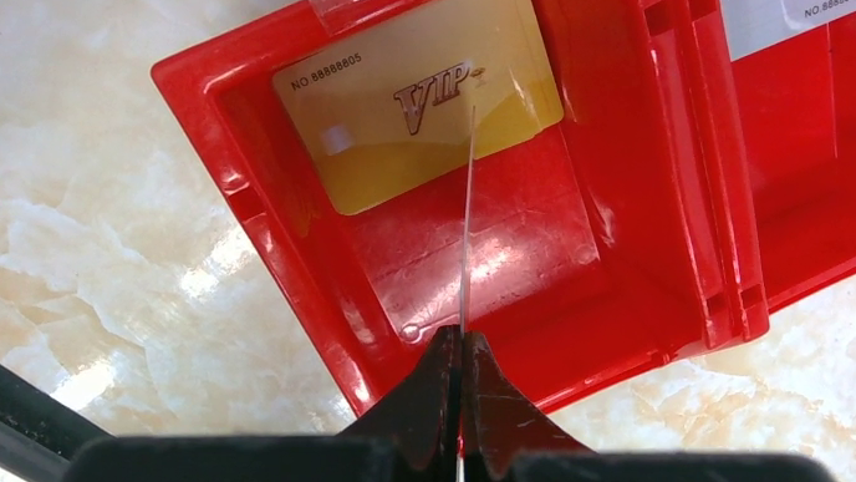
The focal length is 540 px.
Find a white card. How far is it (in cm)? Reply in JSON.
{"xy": [774, 6], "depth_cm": 18.6}
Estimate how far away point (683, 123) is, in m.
0.143
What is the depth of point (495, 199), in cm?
22.2
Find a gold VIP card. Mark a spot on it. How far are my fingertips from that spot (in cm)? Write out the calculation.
Where the fingertips would meet: at (459, 345), depth ~ 14.9 cm
Gold VIP card: at (378, 97), depth ~ 18.3 cm
Forward = object depth - fingertip depth = 18.3 - 14.9 = 3.4 cm
Right of the fingertips ~ -2.7 cm
Down from the fingertips ~ -8.0 cm
Distance = sqrt(forward**2 + right**2 + down**2) = sqrt(3.4**2 + (-2.7)**2 + (-8.0)**2) = 9.1 cm
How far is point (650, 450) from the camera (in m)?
0.298
